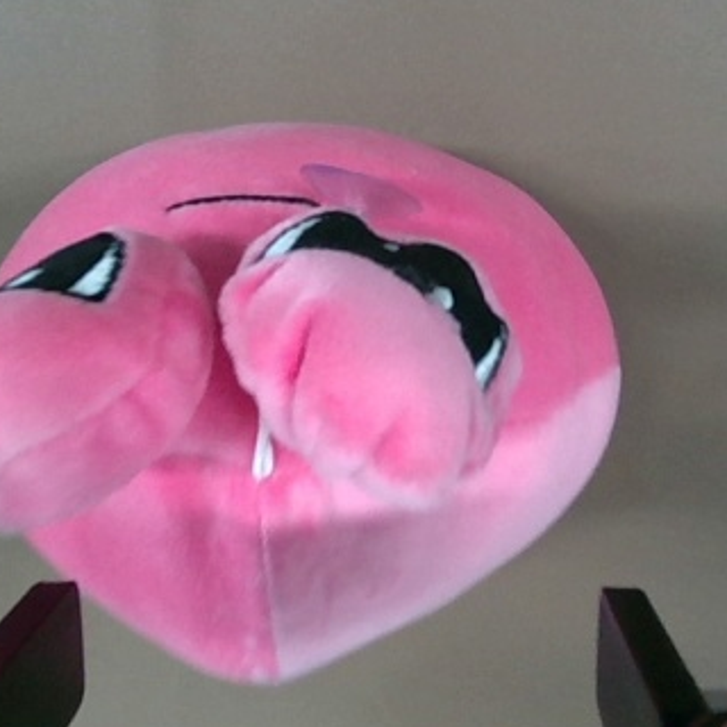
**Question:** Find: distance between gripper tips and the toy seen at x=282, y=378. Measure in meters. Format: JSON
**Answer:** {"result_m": 0.051}

